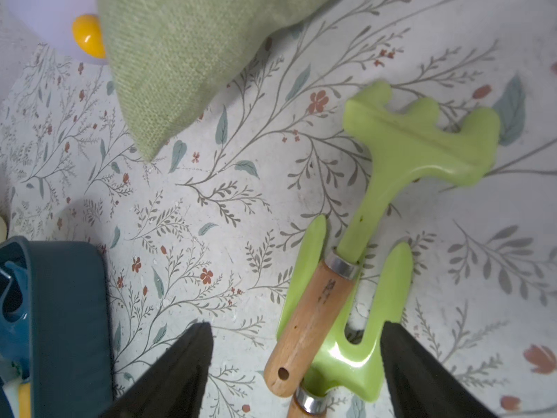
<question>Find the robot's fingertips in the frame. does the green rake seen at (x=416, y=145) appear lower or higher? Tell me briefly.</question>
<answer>In the frame, the green rake seen at (x=416, y=145) appears higher than the robot's fingertips.</answer>
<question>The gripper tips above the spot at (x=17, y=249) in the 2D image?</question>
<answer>No.</answer>
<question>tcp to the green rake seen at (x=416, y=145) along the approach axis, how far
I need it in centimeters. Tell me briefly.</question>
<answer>Around 5.2 cm to go.</answer>
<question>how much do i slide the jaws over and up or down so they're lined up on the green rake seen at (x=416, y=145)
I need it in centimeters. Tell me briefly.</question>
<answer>About 5.9 cm right and 6.1 cm up.</answer>
